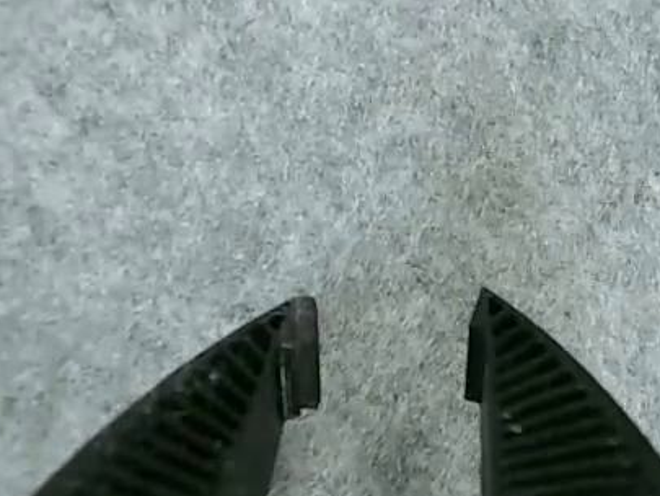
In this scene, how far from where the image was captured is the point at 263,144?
0.154 metres

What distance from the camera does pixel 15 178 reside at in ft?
0.446

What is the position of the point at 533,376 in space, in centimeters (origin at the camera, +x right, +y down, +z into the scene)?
(3.0, 1.9, 11.0)

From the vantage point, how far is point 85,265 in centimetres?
13.9

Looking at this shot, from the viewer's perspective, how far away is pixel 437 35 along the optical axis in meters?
0.174

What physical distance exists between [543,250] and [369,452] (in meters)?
0.064

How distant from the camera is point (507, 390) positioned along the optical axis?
4.22 inches

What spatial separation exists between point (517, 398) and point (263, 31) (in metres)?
0.094

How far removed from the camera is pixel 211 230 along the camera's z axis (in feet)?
0.487

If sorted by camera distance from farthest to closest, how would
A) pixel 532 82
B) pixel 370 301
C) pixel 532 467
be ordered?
pixel 532 82, pixel 370 301, pixel 532 467

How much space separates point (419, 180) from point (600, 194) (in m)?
0.052

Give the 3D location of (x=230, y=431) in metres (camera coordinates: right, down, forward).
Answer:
(-0.013, 0.024, 0.101)

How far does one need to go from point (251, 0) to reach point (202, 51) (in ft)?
0.054

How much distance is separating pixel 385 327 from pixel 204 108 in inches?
2.36

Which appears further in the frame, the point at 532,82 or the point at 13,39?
the point at 532,82

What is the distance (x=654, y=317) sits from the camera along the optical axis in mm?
188

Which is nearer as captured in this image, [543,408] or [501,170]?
[543,408]

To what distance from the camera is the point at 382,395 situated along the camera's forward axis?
158 millimetres

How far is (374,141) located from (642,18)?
0.092 meters

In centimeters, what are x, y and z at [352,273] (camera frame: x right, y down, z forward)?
(0.5, 0.5, 15.9)

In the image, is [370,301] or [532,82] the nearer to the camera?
[370,301]

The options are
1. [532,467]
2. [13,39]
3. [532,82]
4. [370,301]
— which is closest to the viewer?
[532,467]

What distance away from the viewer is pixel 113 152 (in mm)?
143
